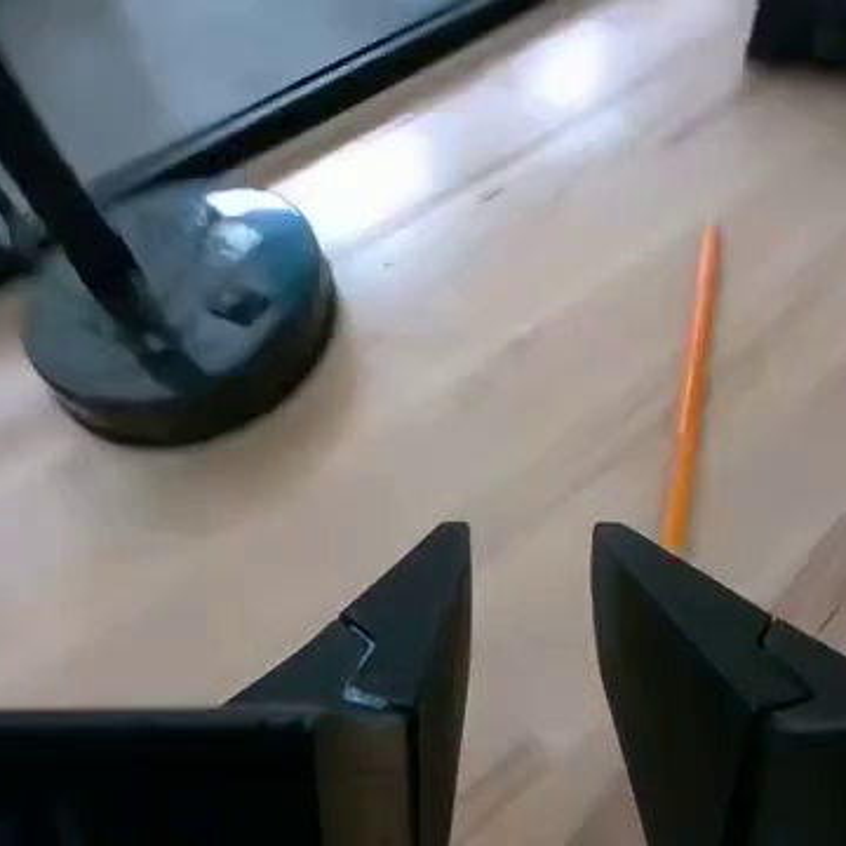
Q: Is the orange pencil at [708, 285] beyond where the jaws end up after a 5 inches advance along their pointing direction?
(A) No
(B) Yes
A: B
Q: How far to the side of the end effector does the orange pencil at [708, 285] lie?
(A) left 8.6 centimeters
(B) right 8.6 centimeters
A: B
